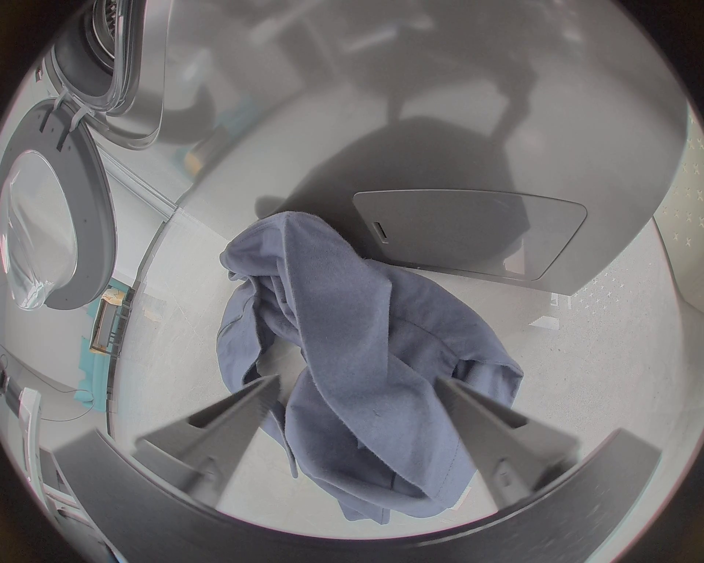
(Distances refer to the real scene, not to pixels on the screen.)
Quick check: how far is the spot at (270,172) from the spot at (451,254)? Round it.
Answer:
14 cm
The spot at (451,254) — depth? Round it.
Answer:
13 cm
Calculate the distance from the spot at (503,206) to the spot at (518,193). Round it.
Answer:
1 cm
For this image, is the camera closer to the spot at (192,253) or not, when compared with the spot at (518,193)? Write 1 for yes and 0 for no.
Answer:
0
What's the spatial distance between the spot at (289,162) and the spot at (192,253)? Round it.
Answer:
77 cm
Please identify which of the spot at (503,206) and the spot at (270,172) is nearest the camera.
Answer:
The spot at (503,206)
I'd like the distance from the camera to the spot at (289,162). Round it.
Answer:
10 cm
